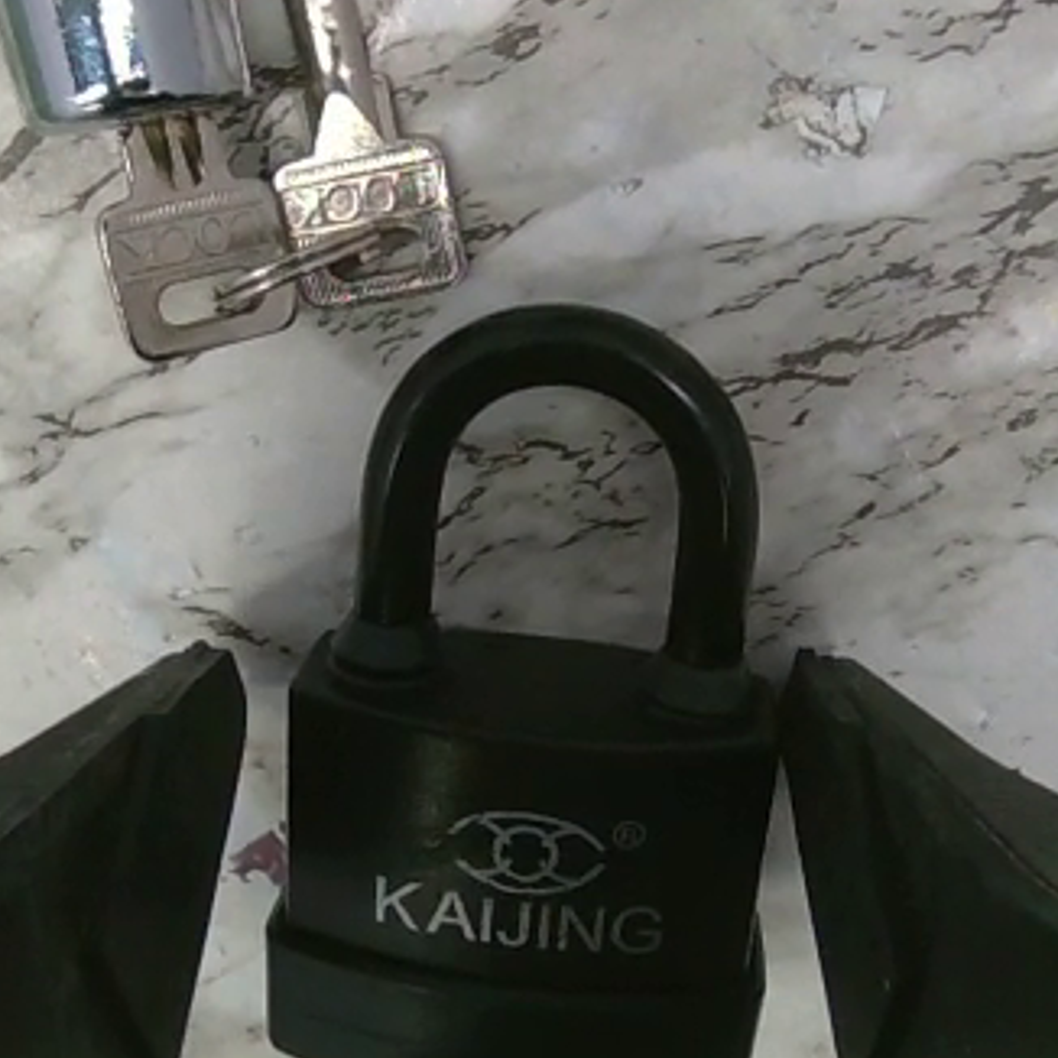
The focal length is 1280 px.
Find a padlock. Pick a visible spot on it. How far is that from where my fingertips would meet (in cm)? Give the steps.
Where the fingertips would meet: pixel (511, 687), depth ~ 14.9 cm
Padlock: pixel (511, 929), depth ~ 12.8 cm
Ahead = object depth - fingertip depth = 12.8 - 14.9 = -2.1 cm
Right of the fingertips ~ 0.1 cm
Down from the fingertips ~ 2.2 cm
Straight-line distance = sqrt(ahead**2 + right**2 + down**2) = sqrt((-2.1)**2 + 0.1**2 + 2.2**2) = 3.0 cm
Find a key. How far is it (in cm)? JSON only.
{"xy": [368, 199], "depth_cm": 13.2}
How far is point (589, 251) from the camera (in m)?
0.135
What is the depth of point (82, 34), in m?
0.111
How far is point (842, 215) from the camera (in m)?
0.132
